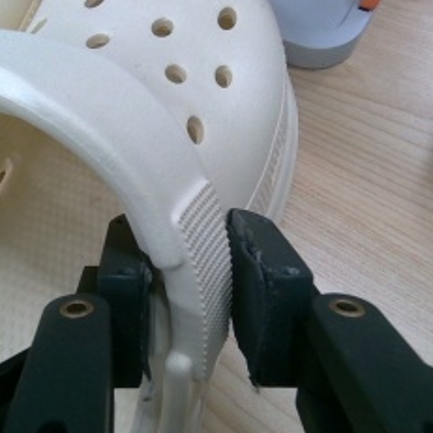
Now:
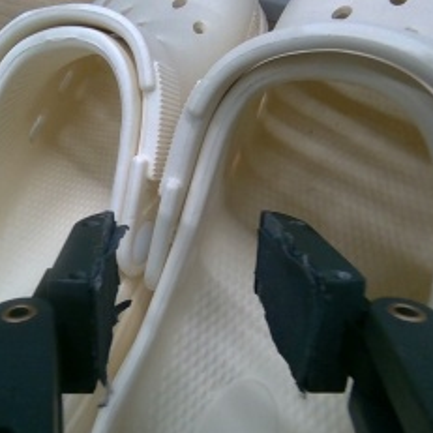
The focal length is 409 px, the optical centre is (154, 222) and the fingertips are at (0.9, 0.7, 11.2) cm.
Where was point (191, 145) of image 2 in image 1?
out of view
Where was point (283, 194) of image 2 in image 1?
[65, 208]
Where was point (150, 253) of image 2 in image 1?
out of view
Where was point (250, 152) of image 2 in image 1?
[28, 161]
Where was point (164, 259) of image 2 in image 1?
out of view
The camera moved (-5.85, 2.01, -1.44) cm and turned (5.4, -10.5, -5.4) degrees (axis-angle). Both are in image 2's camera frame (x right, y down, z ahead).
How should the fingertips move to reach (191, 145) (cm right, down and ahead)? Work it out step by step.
In image 1: out of view, so can't triangulate
Depth ≈ 11.5 cm
Right of the camera = (x − centre x) × depth ÷ focal length = (191 − 154) × 11.5 ÷ 409 = 1.0 cm
Down from the camera = (y − centre y) × depth ÷ focal length = (145 − 222) × 11.5 ÷ 409 = -2.2 cm
From the fingertips = (right, down, depth) − fingertips = (1.0, -2.2, 11.5) − (0.9, 0.7, 11.2) = (0.1, -2.9, 0.3) cm
Is that point where the fingertips would close? no
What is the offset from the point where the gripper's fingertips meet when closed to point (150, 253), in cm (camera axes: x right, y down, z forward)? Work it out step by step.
In image 1: out of view, so can't triangulate
Depth ≈ 12.8 cm
Right of the camera = (x − centre x) × depth ÷ focal length = (150 − 154) × 12.8 ÷ 409 = -0.1 cm
Down from the camera = (y − centre y) × depth ÷ focal length = (253 − 222) × 12.8 ÷ 409 = 1.0 cm
From the fingertips = (right, down, depth) − fingertips = (-0.1, 1.0, 12.8) − (0.9, 0.7, 11.2) = (-1.0, 0.3, 1.6) cm
Is that point where the fingertips would close? maybe
